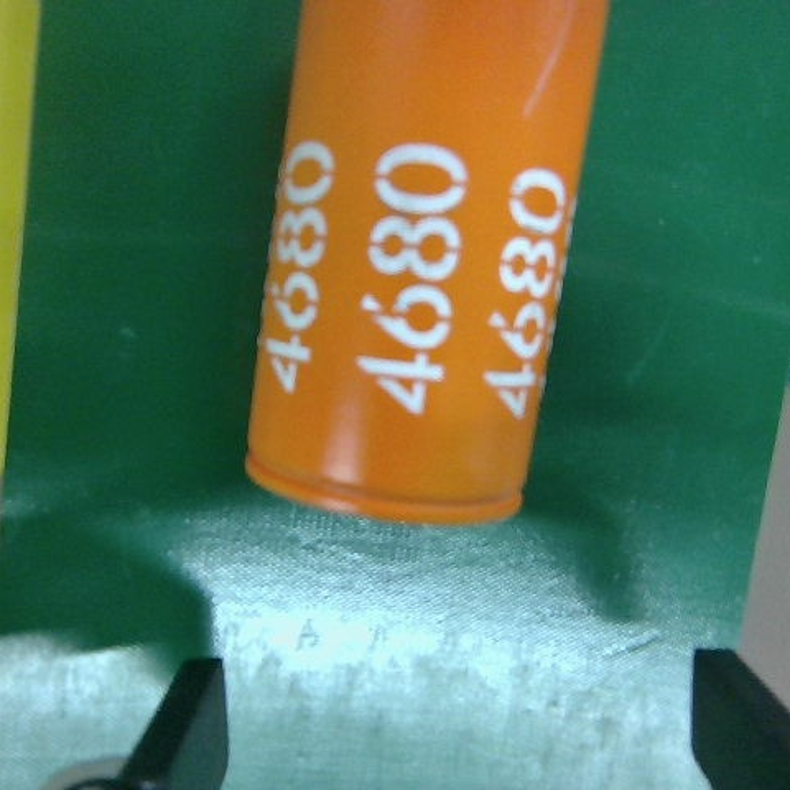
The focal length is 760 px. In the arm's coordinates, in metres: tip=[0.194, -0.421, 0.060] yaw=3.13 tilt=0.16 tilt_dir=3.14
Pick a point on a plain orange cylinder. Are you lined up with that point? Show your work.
Plain orange cylinder: pixel (438, 119)
Going straight down, the gripper lands at: (454, 675)
Gap right in the picture ≈ -0.011 m
Gap up in the picture ≈ 0.102 m
Picture right, in the arm's axes = (cos(yaw), sin(yaw)) = (cos(3.13), sin(3.13)) = (-1.000, 0.012)
Picture up, in the arm's axes = (-sin(yaw), cos(yaw)) = (-0.012, -1.000)
Move = gap right × picture right + gap up × picture up = -0.011 × (-1.000, 0.012) + 0.102 × (-0.012, -1.000) = (0.010, -0.102) m
New position = tip + move = (0.194, -0.421) + (0.010, -0.102) = (0.204, -0.523) m
Distance to move = √(0.010² + (-0.102)²) = 0.102 m
Lined up (within 0.02 m)? 0.102 ≥ 0.02, so no
